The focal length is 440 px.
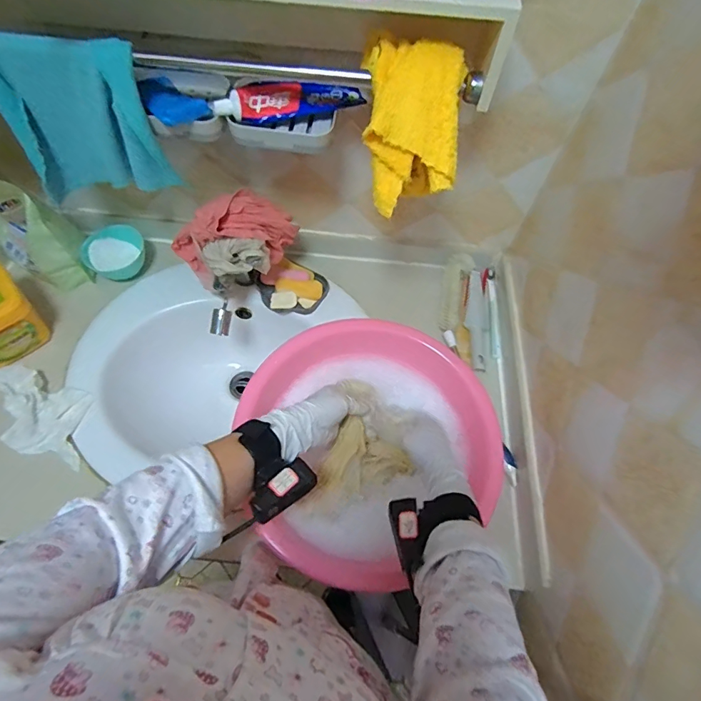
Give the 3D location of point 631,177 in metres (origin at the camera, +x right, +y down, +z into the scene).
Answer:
(0.290, -0.179, 0.458)

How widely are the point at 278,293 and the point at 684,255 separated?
559 millimetres

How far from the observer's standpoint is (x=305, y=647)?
0.949ft

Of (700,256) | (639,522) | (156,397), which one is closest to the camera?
(700,256)

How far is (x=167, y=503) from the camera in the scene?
0.37 m

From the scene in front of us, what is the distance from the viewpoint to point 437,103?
0.43 m

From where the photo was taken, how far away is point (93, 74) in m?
0.48

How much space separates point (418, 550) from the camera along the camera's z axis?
45.4cm

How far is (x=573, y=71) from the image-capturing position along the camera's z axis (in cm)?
52.9

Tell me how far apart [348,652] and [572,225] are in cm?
54.8

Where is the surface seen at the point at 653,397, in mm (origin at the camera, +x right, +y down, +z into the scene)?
(268, 41, 392)

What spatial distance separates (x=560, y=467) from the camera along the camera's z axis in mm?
552

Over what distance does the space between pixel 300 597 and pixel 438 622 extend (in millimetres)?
146

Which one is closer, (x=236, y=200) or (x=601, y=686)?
(x=601, y=686)

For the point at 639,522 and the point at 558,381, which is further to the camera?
the point at 558,381

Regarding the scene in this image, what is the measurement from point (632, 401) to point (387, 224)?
1.641 feet

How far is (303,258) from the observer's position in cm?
83.0

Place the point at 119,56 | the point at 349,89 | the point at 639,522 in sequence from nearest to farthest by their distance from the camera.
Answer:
the point at 639,522
the point at 119,56
the point at 349,89

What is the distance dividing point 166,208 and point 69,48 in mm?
368

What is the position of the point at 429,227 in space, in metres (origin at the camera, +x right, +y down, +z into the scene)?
(0.139, -0.217, 0.781)

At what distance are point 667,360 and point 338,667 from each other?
353 mm

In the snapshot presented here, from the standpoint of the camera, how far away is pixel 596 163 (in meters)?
0.53
